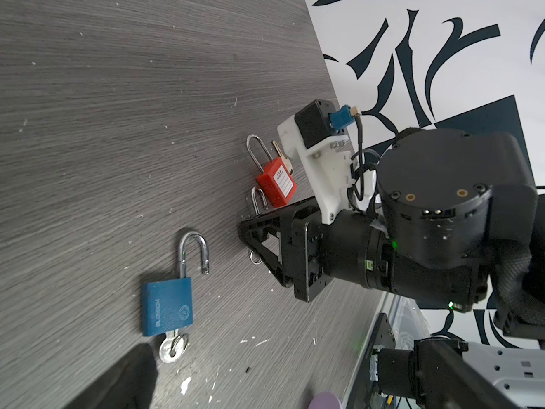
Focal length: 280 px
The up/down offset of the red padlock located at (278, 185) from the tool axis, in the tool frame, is 1.7 inches down.
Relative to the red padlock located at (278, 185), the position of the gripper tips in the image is lower.
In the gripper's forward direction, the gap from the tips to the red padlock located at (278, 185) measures 9.7 inches.
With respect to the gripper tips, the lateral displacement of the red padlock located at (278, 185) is 0.2 inches left.
